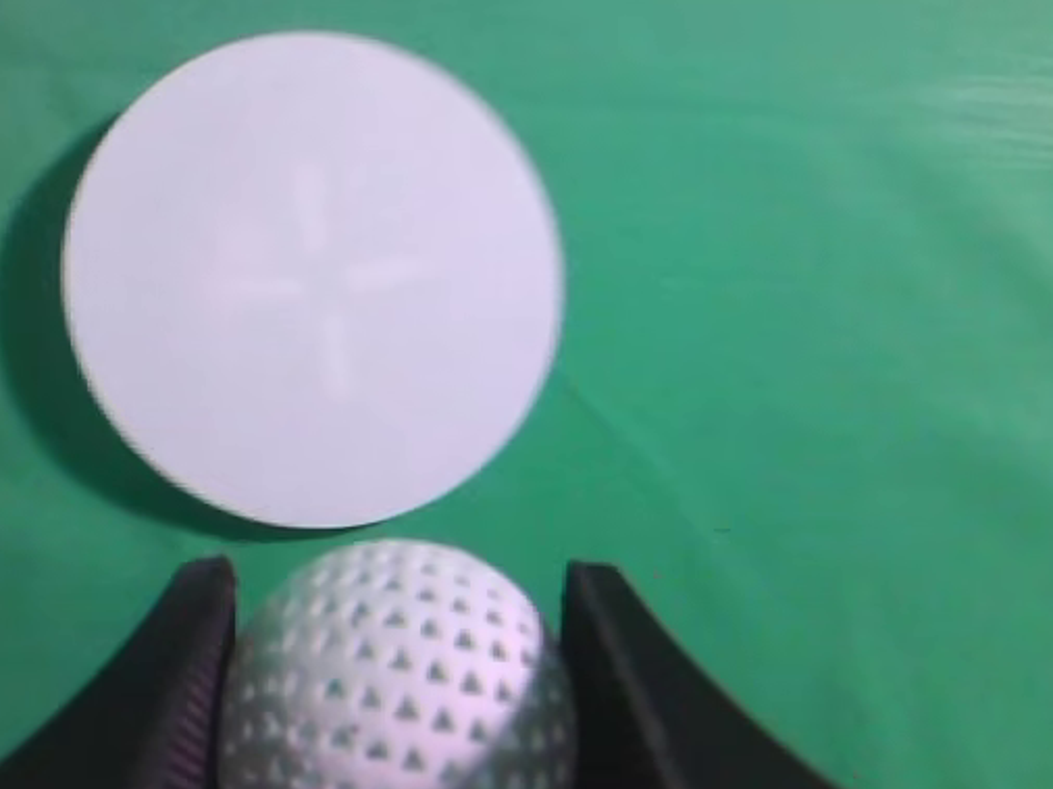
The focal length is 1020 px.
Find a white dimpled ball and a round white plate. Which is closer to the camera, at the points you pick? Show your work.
White dimpled ball: pixel (398, 727), depth ≈ 9.6 cm
Round white plate: pixel (315, 277), depth ≈ 25.2 cm
Comparison: 9.6 < 25.2
Closer to the camera: white dimpled ball
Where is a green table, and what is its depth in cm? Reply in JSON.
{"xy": [845, 329], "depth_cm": 26.1}
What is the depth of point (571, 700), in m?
0.103
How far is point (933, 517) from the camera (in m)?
0.258
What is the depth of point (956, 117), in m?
0.265
